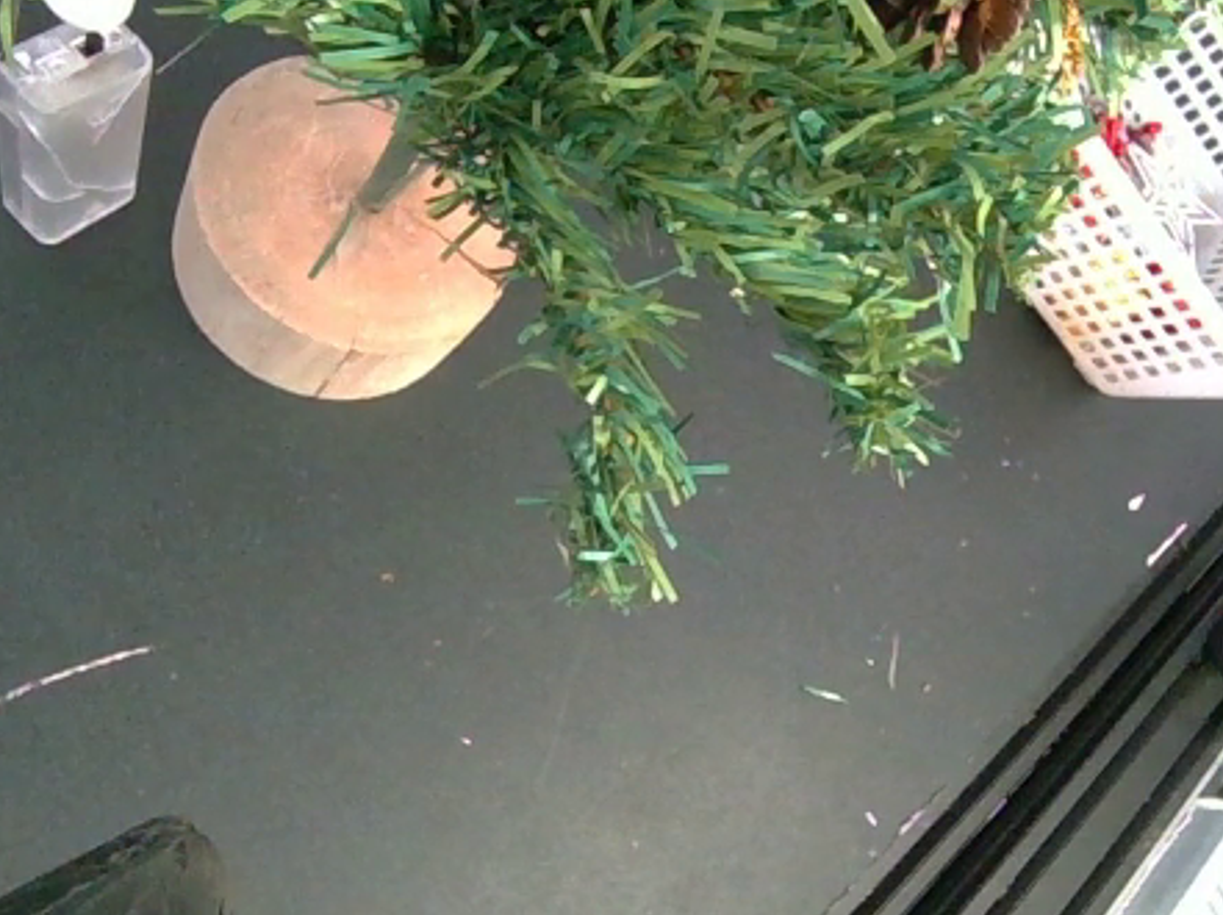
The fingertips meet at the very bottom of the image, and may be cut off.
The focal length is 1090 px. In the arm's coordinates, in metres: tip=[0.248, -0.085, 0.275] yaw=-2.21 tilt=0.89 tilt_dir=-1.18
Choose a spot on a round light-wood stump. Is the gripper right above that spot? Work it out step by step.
Round light-wood stump: pixel (281, 153)
Spot straight below the gripper: (246, 836)
Error right in the image ≈ -0.023 m (as if seen from straight overhead; perspective puts the point's pixel right of the landing spot)
Error up in the image ≈ 0.185 m
Image right, in the arm's axes = (cos(yaw), sin(yaw)) = (cos(-2.21), sin(-2.21)) = (-0.597, -0.803)
Image up, in the arm's axes = (-sin(yaw), cos(yaw)) = (0.803, -0.597)
Move = error right × image right + error up × image up = -0.023 × (-0.597, -0.803) + 0.185 × (0.803, -0.597) = (0.162, -0.092) m
Target = tip + move = (0.248, -0.085) + (0.162, -0.092) = (0.410, -0.177) m
Length of the move = √(0.162² + (-0.092)²) = 0.186 m
Lined up (within 0.02 m)? 0.186 ≥ 0.02, so no
